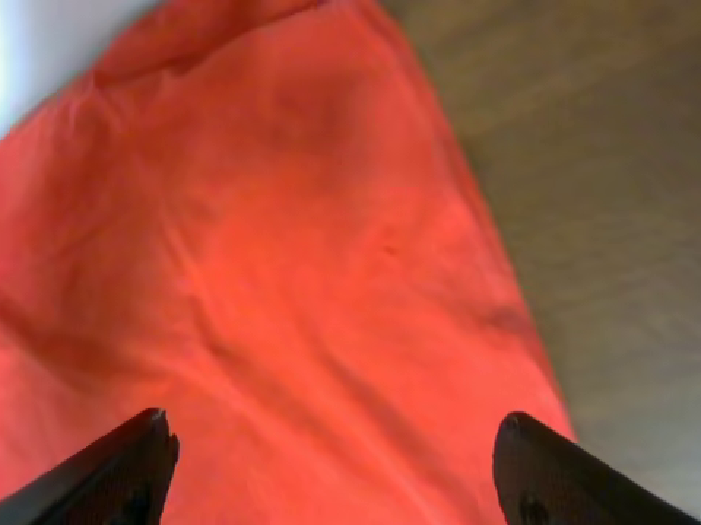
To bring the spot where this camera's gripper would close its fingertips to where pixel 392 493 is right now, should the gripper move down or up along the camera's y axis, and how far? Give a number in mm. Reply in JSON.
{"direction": "down", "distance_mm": 86}

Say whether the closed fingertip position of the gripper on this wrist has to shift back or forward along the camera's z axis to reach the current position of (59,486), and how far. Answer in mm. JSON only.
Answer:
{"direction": "back", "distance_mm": 34}

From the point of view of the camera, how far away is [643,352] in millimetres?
209

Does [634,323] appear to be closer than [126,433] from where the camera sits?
No

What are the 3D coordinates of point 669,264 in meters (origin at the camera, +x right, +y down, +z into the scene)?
(0.135, 0.001, 0.205)

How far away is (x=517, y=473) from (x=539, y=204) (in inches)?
6.35

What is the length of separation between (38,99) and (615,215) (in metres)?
0.373

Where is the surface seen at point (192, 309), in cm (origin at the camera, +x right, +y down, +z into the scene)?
(-9.9, 2.9, 29.1)

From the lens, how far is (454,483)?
9.29 inches

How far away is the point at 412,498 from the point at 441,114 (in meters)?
0.195

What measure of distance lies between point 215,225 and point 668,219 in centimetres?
23.1

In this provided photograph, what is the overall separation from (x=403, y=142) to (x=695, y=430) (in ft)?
0.597

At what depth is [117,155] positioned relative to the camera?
31.1cm

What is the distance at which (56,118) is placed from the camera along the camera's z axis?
1.087 feet

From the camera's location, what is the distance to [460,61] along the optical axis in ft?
0.768

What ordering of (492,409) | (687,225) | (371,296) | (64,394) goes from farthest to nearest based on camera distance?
1. (64,394)
2. (371,296)
3. (492,409)
4. (687,225)

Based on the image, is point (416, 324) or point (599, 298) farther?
point (416, 324)

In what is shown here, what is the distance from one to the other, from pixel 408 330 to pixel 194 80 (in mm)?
198

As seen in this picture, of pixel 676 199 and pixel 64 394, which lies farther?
pixel 64 394

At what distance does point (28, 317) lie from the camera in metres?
0.345

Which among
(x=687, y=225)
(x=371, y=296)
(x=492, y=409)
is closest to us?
(x=687, y=225)

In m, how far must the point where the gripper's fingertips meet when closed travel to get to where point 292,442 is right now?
0.187

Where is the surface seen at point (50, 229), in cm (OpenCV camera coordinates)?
(-21.9, -2.4, 33.5)

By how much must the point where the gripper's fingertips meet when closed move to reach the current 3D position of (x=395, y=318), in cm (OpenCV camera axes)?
(2.6, -0.6, 15.1)

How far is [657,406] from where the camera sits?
0.207m

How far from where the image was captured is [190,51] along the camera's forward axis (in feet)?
0.941

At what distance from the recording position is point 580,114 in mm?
216
